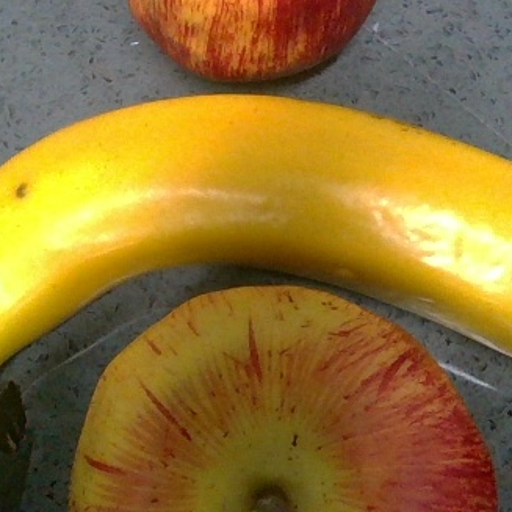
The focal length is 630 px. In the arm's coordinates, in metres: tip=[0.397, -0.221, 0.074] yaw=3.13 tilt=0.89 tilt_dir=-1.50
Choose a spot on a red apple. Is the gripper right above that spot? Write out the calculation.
Red apple: pixel (285, 475)
Where the gripper would land: (270, 388)
Gap right in the picture ≈ 0.002 m
Gap up in the picture ≈ -0.013 m
Picture right, in the arm's axes = (cos(yaw), sin(yaw)) = (cos(3.13), sin(3.13)) = (-1.000, 0.012)
Picture up, in the arm's axes = (-sin(yaw), cos(yaw)) = (-0.012, -1.000)
Move = gap right × picture right + gap up × picture up = 0.002 × (-1.000, 0.012) + (-0.013) × (-0.012, -1.000) = (-0.002, 0.013) m
Target = tip + move = (0.397, -0.221) + (-0.002, 0.013) = (0.395, -0.208) m
Distance to move = √((-0.002)² + 0.013²) = 0.013 m
Lined up (within 0.02 m)? 0.013 < 0.02, so yes
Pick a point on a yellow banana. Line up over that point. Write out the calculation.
Yellow banana: pixel (310, 209)
Where the gripper would land: (270, 388)
Gap right in the picture ≈ 0.010 m
Gap up in the picture ≈ 0.040 m
Picture right, in the arm's axes = (cos(yaw), sin(yaw)) = (cos(3.13), sin(3.13)) = (-1.000, 0.012)
Picture up, in the arm's axes = (-sin(yaw), cos(yaw)) = (-0.012, -1.000)
Move = gap right × picture right + gap up × picture up = 0.010 × (-1.000, 0.012) + 0.040 × (-0.012, -1.000) = (-0.010, -0.040) m
Target = tip + move = (0.397, -0.221) + (-0.010, -0.040) = (0.387, -0.261) m
Distance to move = √((-0.010)² + (-0.040)²) = 0.041 m
Lined up before the move (within 0.02 m)? 0.041 ≥ 0.02, so no
